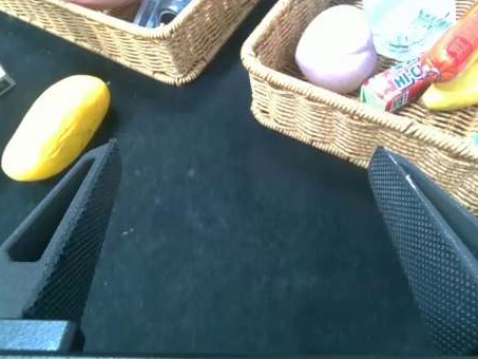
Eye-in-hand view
Edge to edge, the oblong yellow fruit at (58, 127) spans 0.059 metres.
From the lens, the oblong yellow fruit at (58, 127) is about 0.302 metres away.
